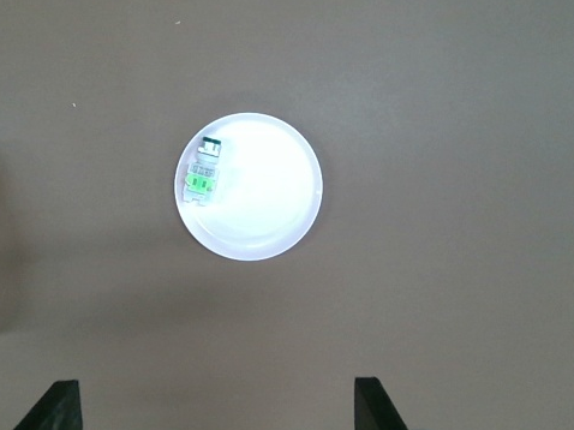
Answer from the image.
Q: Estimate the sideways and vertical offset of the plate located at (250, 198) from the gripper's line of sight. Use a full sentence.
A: The sideways and vertical offset from the gripper's axis to the plate is 1.7 centimeters to the right and 3.4 centimeters up.
